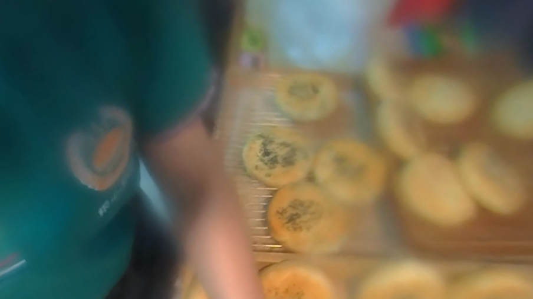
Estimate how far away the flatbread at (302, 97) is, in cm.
66.8
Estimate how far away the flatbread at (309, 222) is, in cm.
50.4
